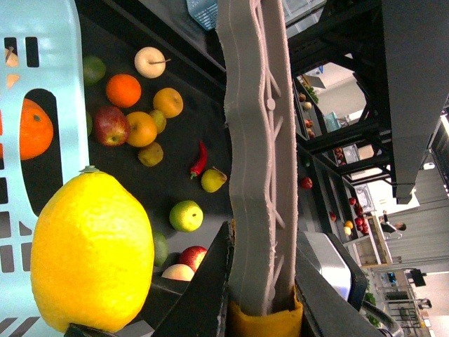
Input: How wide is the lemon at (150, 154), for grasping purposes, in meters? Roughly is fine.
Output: 0.06 metres.
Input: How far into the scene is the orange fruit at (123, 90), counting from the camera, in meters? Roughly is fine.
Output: 0.62 metres.
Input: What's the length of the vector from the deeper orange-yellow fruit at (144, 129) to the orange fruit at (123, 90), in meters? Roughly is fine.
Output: 0.10 metres.
